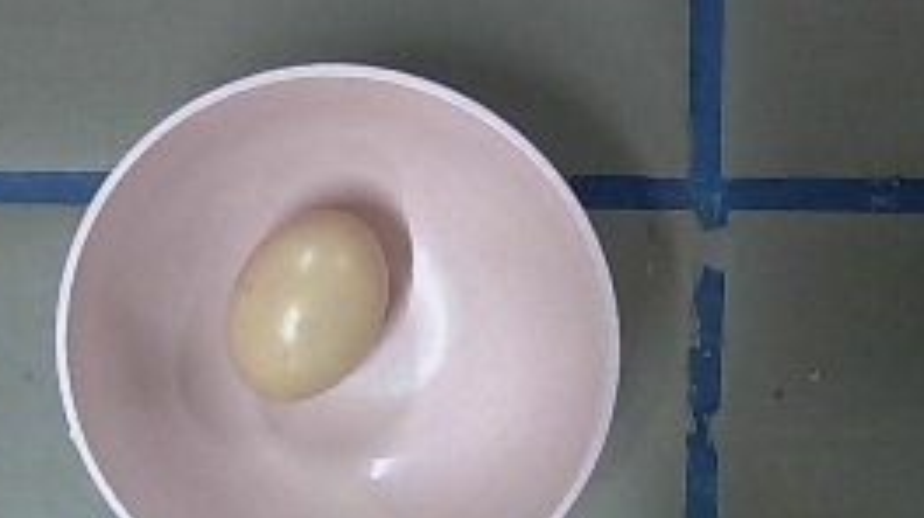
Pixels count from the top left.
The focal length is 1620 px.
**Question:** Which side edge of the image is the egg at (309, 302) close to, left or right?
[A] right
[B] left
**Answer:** B

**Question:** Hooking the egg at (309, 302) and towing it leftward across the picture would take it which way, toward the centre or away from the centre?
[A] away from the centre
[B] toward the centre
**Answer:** A

